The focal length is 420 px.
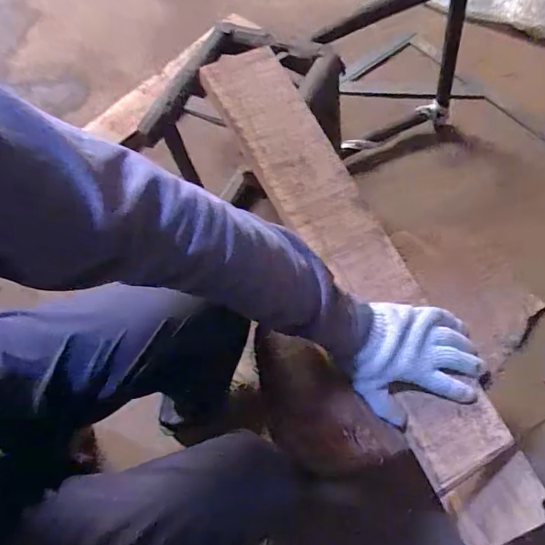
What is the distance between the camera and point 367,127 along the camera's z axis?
1.26m

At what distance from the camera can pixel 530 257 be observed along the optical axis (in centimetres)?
108.4

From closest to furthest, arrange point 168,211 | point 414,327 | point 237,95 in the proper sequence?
point 168,211, point 414,327, point 237,95

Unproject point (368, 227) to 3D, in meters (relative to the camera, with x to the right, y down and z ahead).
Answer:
(0.133, -0.061, 0.575)

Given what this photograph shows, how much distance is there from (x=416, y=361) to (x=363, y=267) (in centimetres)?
15.0

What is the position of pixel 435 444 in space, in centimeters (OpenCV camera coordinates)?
(19.3, 20.2, 47.2)

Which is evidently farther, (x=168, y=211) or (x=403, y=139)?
(x=403, y=139)

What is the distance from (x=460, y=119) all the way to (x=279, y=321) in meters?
1.06

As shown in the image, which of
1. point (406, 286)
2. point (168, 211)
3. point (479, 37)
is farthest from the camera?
point (479, 37)

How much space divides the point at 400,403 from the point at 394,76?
1.08 m

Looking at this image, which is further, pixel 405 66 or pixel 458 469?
pixel 405 66

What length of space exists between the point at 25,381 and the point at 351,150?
2.905ft

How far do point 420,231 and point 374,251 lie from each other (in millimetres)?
652

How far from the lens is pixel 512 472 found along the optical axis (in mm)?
456

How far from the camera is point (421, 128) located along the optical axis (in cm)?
109.0

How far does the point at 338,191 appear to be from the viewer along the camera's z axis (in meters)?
0.59

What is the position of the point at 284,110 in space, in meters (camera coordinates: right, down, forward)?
(0.022, -0.245, 0.662)

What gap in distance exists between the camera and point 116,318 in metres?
0.45

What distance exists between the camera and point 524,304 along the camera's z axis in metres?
0.86

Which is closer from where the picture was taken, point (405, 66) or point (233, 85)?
point (233, 85)

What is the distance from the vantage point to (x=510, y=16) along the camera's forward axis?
3.974 feet

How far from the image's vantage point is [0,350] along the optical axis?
44.2 centimetres

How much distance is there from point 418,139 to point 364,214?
63.6 cm
